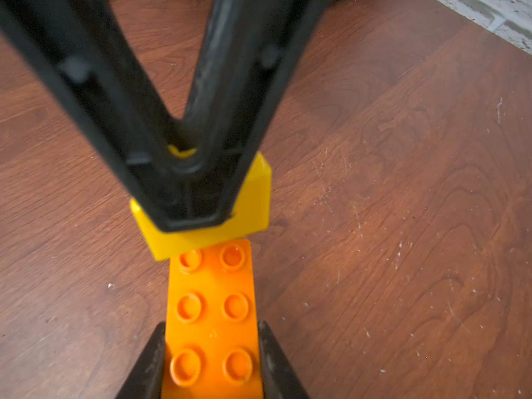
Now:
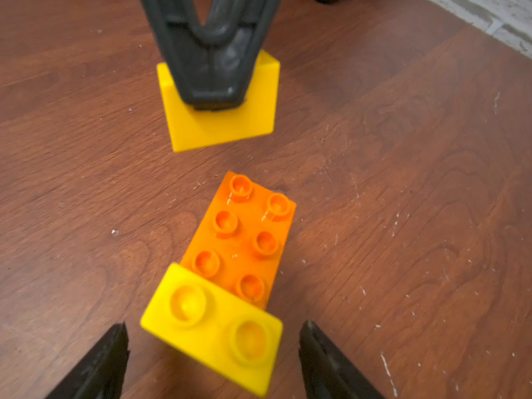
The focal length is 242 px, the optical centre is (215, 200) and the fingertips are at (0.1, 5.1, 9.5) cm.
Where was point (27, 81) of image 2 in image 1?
[13, 119]
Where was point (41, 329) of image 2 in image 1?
out of view
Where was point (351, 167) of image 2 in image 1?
[352, 194]
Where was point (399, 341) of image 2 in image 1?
[404, 386]
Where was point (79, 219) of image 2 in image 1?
[74, 274]
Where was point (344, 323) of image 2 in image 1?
[348, 370]
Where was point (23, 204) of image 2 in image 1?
[15, 261]
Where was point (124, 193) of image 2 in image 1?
[119, 240]
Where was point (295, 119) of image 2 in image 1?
[293, 144]
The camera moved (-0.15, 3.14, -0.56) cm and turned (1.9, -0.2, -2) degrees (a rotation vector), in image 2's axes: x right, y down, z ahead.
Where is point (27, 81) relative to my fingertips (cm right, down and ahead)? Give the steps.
Match in image 1: (13, 119)
Lens distortion: small
Corrected for the turn = (13, 119) rotated by (-1.9, 0.2, 2) degrees = (19, 121)
Parallax in y = 121 - 81 = 40 px
Pixels from centre = 121 - 200 = -79 px
Depth = (focal length * move down - pixels from centre * move ahead) / parallax = (242 * 3.14 - (-79) * (-0.56)) / 40 = (759.88 - 44.24) / 40 = 715.64 / 40 = 17.9 cm
Right of the camera ≈ -13.9 cm
Down from the camera ≈ -8.2 cm
Offset = (right, down, depth) - fingertips = (-13.9, -8.2, 17.9) - (0.1, 5.1, 9.5) = (-14.0, -13.3, 8.4) cm
Would closing now pinch that exact spot? no
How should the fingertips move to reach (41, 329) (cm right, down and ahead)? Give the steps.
Match in image 1: out of view, so can't triangulate
Depth by eye ≈ 11.8 cm
Right of the camera ≈ -8.4 cm
Down from the camera ≈ 5.9 cm
Offset = (right, down, depth) - fingertips = (-8.4, 5.9, 11.8) - (0.1, 5.1, 9.5) = (-8.5, 0.8, 2.3) cm
Would closing now pinch that exact spot? no
